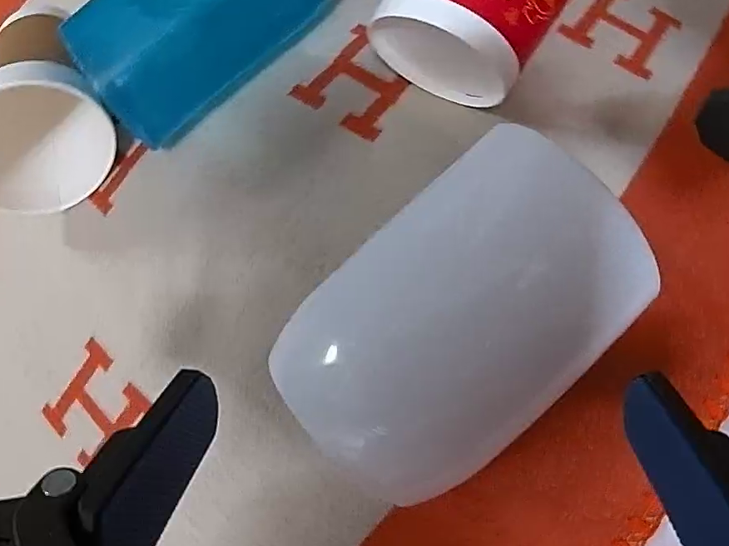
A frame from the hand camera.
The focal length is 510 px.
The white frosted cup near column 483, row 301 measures 5.8 centimetres across.
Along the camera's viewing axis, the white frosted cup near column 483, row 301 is 10.4 centimetres out.
